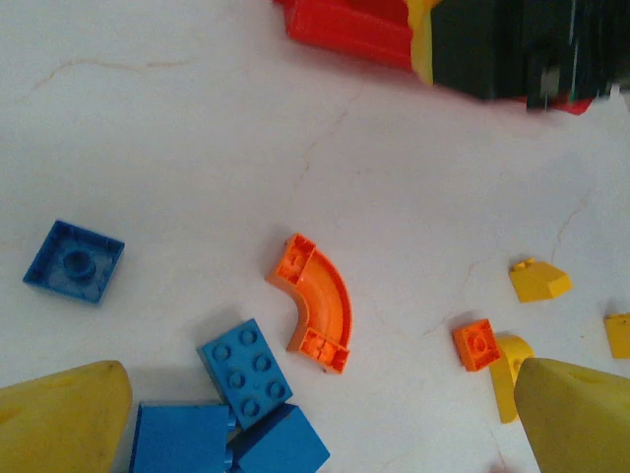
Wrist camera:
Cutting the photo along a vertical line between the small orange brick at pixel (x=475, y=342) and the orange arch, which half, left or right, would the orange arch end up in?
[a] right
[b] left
b
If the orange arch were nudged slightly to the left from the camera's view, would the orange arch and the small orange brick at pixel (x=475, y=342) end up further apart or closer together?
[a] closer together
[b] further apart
b
